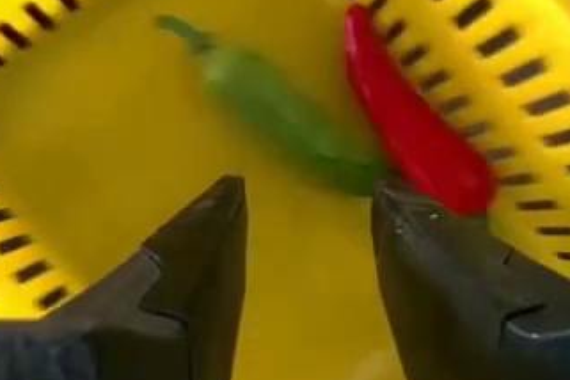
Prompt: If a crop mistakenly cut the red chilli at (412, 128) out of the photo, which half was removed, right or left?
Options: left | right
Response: right

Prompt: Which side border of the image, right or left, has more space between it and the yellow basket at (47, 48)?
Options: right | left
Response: right

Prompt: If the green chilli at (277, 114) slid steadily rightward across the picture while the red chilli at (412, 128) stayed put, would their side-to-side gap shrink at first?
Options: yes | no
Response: yes

